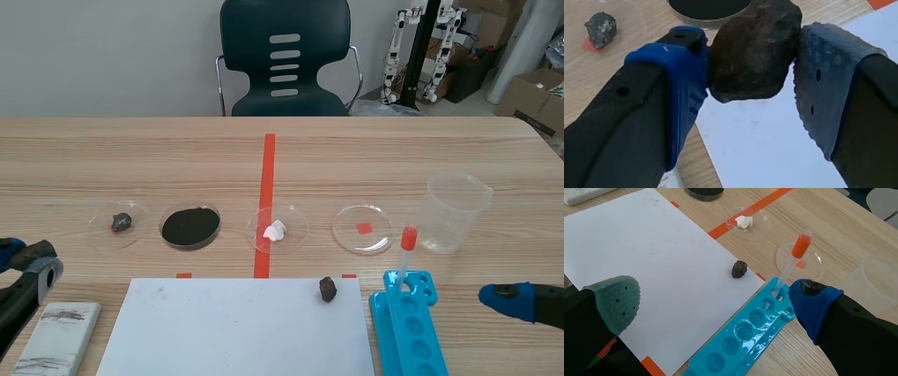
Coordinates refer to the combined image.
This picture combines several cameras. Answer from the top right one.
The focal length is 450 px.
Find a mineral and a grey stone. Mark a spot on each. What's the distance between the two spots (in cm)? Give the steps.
Mineral: at (754, 46), depth ≈ 14.3 cm
Grey stone: at (601, 29), depth ≈ 36.2 cm
Offset in the image plane ≈ 10.4 cm
Depth offset = 36.2 − 14.3 = 21.9 cm
Total distance = √(offset in the image plane² + depth offset²) = √(10.4² + 21.9²) = 24.2 cm
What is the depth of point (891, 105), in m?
0.101
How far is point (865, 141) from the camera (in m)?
0.113
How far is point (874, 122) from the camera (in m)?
0.108
